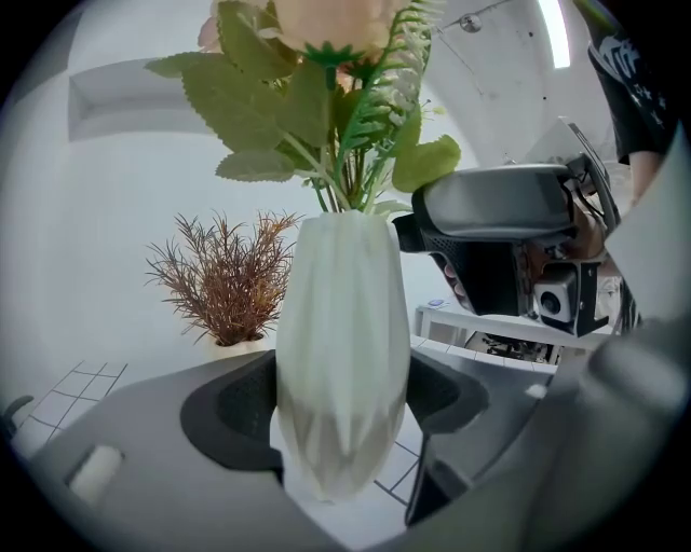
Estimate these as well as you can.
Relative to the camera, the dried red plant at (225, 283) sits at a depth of one hundred eighty-five millimetres.
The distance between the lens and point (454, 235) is sixty-two millimetres.
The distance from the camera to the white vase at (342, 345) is fifty-eight millimetres.
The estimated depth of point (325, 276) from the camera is sixty-two millimetres.
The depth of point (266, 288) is two hundred one millimetres.
